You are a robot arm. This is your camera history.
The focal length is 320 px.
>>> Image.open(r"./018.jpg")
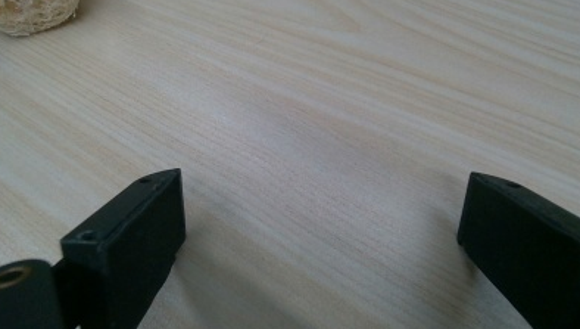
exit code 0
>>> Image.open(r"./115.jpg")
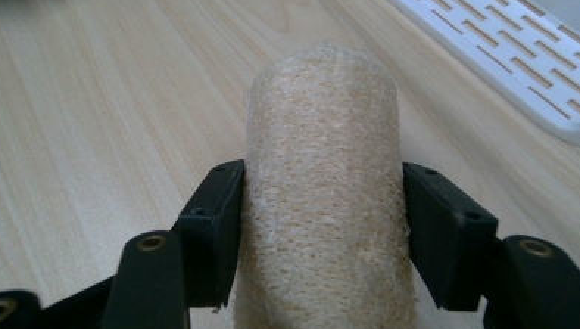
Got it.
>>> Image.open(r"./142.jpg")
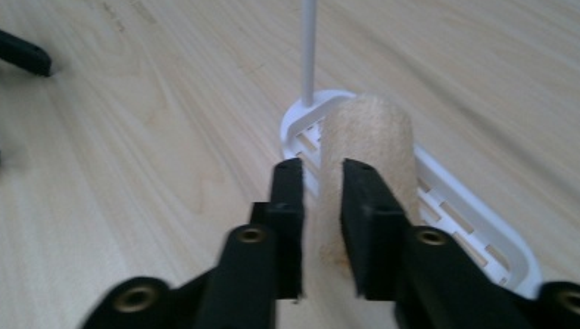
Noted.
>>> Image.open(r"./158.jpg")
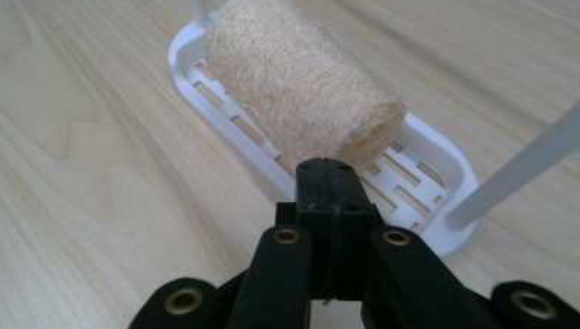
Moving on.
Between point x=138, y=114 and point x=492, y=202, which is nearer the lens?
Point x=492, y=202
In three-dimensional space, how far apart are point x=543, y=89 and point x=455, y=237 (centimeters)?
About 12.5 centimeters
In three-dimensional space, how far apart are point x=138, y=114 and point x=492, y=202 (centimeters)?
About 15.6 centimeters
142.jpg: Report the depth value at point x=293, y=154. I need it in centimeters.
About 20.6 centimeters
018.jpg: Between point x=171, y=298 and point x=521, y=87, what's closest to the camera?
Point x=171, y=298
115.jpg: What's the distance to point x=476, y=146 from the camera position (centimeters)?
About 14.2 centimeters
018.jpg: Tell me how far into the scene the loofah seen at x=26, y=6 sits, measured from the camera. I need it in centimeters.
About 12.9 centimeters
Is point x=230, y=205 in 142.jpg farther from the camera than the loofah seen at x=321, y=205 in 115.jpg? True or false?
True
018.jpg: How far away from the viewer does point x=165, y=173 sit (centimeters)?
About 8.2 centimeters
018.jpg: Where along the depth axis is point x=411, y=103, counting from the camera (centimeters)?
About 12.3 centimeters
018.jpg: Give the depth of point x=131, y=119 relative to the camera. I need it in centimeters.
About 12.0 centimeters
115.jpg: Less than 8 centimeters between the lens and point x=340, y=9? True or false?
False
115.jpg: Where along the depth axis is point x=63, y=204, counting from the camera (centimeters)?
About 13.7 centimeters
